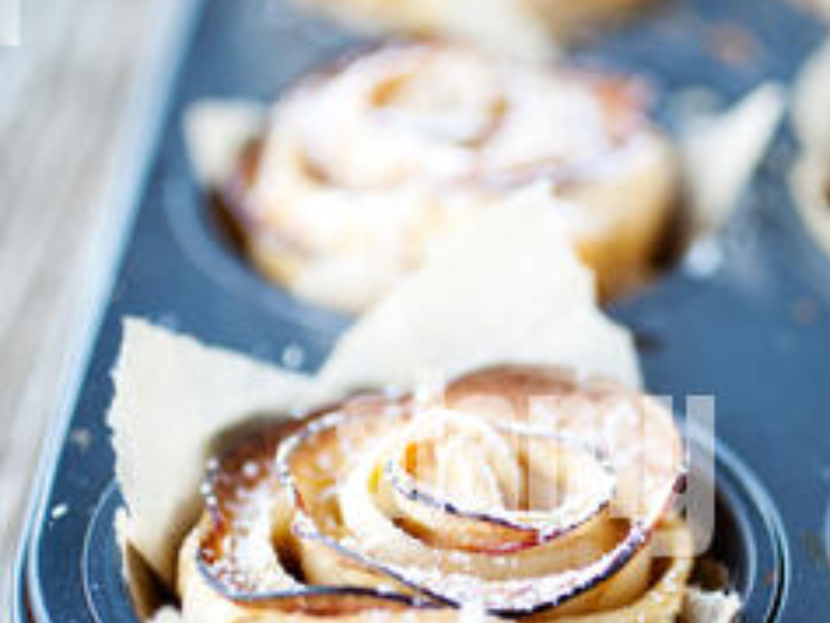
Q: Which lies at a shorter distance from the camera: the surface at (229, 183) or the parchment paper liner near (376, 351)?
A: The parchment paper liner near (376, 351), it seems.
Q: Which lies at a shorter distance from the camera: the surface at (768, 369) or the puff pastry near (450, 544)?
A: The puff pastry near (450, 544), it seems.
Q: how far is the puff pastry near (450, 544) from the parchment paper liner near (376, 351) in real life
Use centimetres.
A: I get 4.6 centimetres.
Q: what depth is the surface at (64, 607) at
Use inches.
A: Around 11.5 inches.
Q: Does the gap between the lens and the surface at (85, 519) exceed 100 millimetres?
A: yes
